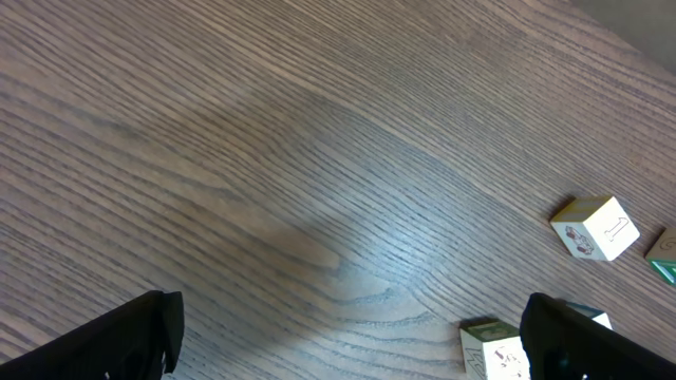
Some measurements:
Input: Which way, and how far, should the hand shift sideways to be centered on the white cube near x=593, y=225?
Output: 158 mm to the right.
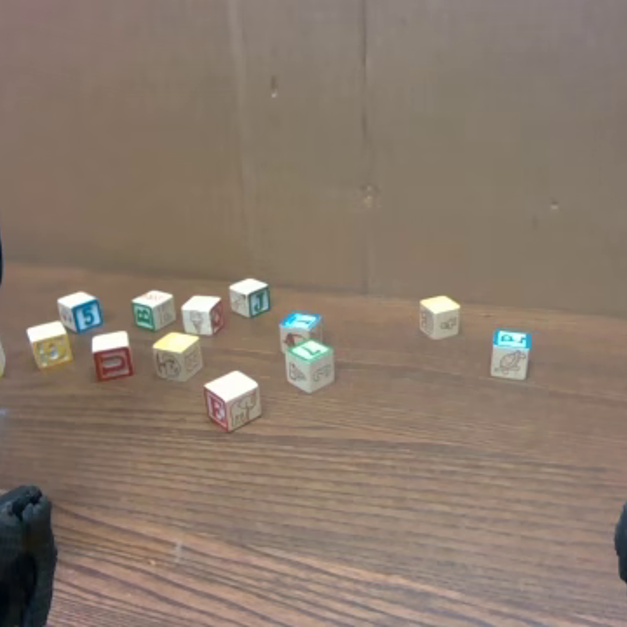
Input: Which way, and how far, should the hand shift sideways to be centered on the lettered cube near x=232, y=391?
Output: 88 mm to the left.
